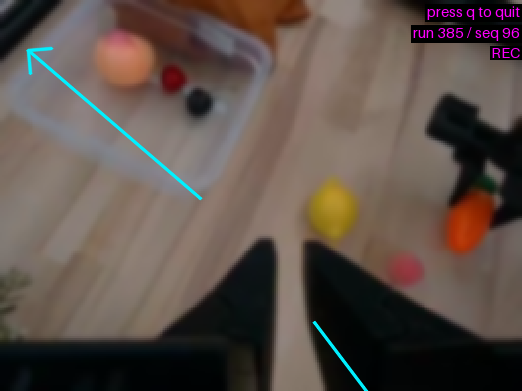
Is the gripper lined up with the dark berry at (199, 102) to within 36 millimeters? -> No
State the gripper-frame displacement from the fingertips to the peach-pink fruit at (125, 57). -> Roughly 123 millimeters left, 46 millimeters up and 277 millimeters forward.
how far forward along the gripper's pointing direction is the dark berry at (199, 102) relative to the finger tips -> Roughly 295 millimeters ahead of the tips.
